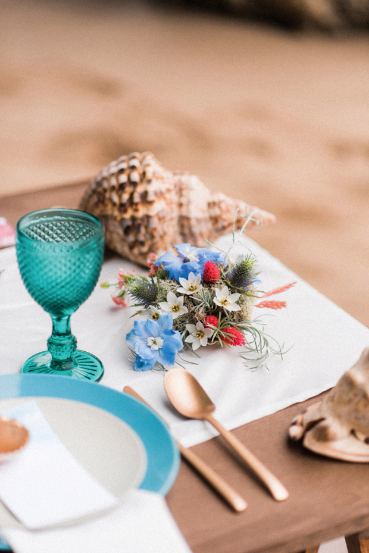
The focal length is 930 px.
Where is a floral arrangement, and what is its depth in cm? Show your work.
Position in the image: (196, 306)
Opposite edges: (113, 300), (285, 306)
Span in the image = sqrt((285 - 113)^2 + (306 - 300)^2) = 172 px
Real span ≈ 17.5 cm
Depth = focal length * real span / span in the image = 930 * 17.5 / 172 = 94.6 cm
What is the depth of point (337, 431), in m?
0.789
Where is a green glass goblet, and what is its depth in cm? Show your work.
Position in the image: (61, 282)
Opposite edges: (56, 208), (66, 375)
Span in the image = sqrt((66 - 56)^2 + (375 - 208)^2) = 167 px
Real span ≈ 15.5 cm
Depth = focal length * real span / span in the image = 930 * 15.5 / 167 = 86.3 cm
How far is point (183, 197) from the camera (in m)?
1.126
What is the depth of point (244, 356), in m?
0.955
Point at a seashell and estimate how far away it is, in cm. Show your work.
Position in the image: (160, 207)
Opposite edges: (83, 198), (272, 221)
Span in the image = sqrt((272 - 83)^2 + (221 - 198)^2) = 190 px
Real span ≈ 23.0 cm
Depth = focal length * real span / span in the image = 930 * 23.0 / 190 = 112.6 cm
